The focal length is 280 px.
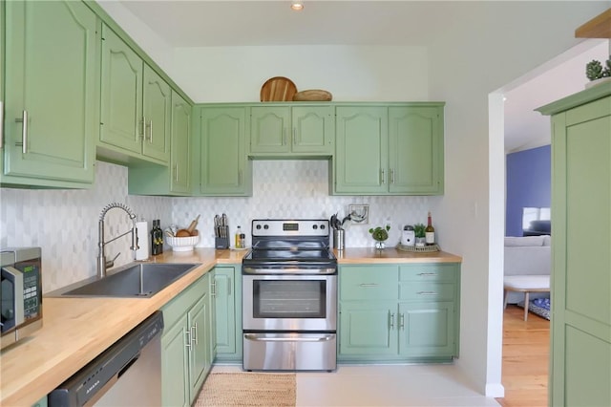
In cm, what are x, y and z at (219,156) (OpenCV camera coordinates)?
(-80, -44, 262)

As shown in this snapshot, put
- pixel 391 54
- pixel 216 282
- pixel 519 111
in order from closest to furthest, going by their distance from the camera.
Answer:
pixel 216 282 < pixel 391 54 < pixel 519 111

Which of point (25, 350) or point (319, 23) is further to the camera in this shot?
point (319, 23)

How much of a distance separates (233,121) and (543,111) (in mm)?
2210

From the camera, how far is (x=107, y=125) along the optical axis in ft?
4.48

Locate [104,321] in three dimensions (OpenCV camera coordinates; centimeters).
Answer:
(-74, 43, 104)

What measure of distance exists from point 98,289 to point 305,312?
55.2 inches

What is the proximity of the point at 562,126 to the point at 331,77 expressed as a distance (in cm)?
213

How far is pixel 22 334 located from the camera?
86cm

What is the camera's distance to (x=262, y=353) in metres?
2.27

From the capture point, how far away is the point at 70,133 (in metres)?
1.13

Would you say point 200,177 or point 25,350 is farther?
point 200,177

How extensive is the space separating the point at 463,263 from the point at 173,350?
7.11 ft

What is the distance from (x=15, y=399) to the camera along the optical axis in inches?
25.6

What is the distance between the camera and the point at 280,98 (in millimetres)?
2762

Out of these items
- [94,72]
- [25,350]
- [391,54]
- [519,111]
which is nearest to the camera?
[25,350]

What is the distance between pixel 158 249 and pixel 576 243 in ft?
8.97

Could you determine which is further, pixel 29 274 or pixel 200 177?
pixel 200 177

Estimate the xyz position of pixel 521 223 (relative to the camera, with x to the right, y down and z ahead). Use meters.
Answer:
(4.78, 0.43, 6.27)

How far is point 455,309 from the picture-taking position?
2371 mm

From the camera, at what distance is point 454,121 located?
2.44m

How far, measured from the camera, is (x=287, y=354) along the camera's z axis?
7.42ft

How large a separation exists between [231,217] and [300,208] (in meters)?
0.71
